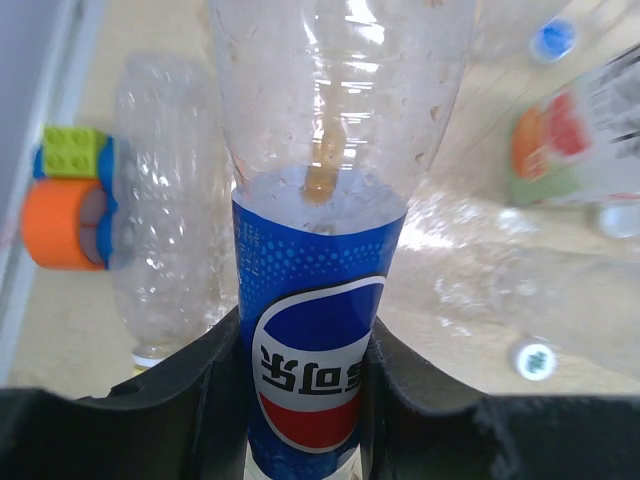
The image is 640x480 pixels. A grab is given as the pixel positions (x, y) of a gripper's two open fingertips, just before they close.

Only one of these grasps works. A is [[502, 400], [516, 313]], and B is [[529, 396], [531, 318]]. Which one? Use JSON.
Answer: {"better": "B", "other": "slips"}

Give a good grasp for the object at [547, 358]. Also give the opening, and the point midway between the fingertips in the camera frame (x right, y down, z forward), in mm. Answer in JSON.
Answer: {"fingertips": [[514, 385], [545, 329]], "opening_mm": 50, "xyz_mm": [159, 90, 303]}

